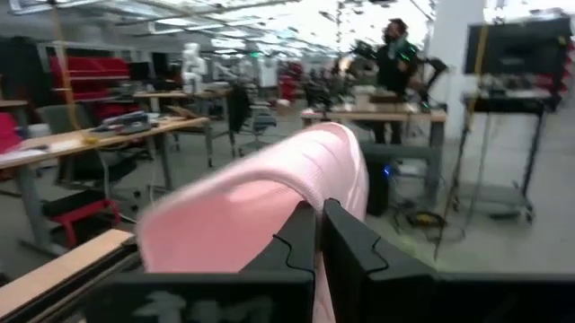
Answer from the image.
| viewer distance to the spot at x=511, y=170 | 2.95 metres. |
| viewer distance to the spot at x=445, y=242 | 2.08 metres. |
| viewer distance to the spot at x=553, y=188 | 2.87 metres. |
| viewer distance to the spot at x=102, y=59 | 4.41 metres. |
